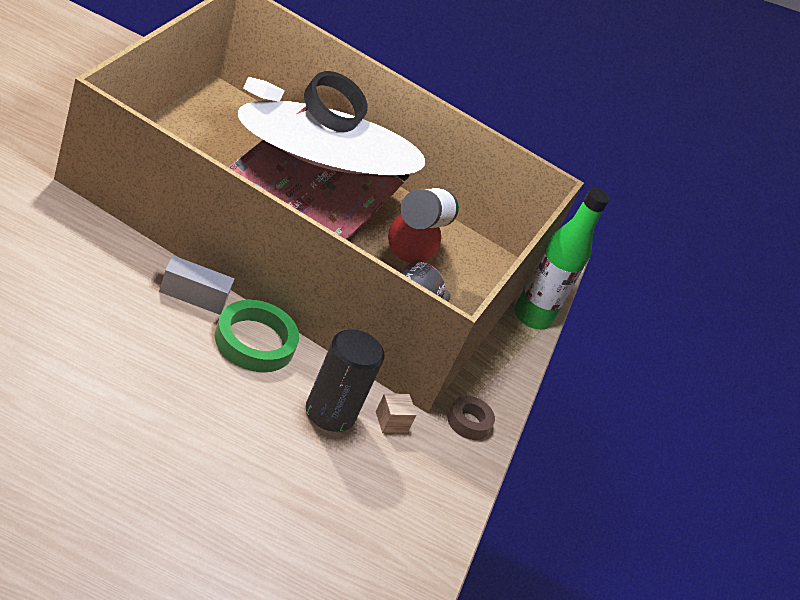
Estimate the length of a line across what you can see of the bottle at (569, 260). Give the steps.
Actual size ≈ 5.8 cm
Opposite edges: (546, 247), (583, 268)
Size in pixels = √((583 − 546)² + (268 − 247)²) = 43 px
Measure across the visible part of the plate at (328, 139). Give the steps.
Actual size ≈ 26.2 cm
Opposite edges: (238, 115), (423, 165)
Size in pixels = √((423 − 238)² + (165 − 115)²) = 192 px
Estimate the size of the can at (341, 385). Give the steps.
Actual size ≈ 13.3 cm
Opposite edges: (324, 428), (365, 332)
Size in pixels = √((365 − 324)² + (428 − 332)²) = 104 px
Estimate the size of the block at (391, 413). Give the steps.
Actual size ≈ 5.1 cm
Opposite edges: (376, 413), (415, 413)
Size in pixels = 415 − 376 = 39 px
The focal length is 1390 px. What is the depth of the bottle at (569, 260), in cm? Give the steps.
Distance from the camera = focal length × actual size / size in pixels = 1390 × 5.8 / 43 = 187.5 cm
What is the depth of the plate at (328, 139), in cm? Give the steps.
Distance from the camera = focal length × actual size / size in pixels = 1390 × 26.2 / 192 = 189.7 cm
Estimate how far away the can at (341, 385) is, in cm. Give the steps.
Distance from the camera = focal length × actual size / size in pixels = 1390 × 13.3 / 104 = 177.8 cm
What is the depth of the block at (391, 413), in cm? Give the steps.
Distance from the camera = focal length × actual size / size in pixels = 1390 × 5.1 / 39 = 181.8 cm
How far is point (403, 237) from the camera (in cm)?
189.6
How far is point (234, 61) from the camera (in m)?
2.150
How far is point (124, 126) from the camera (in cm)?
178.1
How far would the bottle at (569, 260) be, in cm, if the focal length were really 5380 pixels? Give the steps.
Distance from the camera = focal length × actual size / size in pixels = 5380 × 5.8 / 43 = 725.7 cm
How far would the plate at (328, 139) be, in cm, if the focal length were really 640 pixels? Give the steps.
Distance from the camera = focal length × actual size / size in pixels = 640 × 26.2 / 192 = 87.3 cm
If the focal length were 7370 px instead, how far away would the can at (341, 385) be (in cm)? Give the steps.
Distance from the camera = focal length × actual size / size in pixels = 7370 × 13.3 / 104 = 942.5 cm
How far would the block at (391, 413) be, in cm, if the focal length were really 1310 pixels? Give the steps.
Distance from the camera = focal length × actual size / size in pixels = 1310 × 5.1 / 39 = 171.3 cm
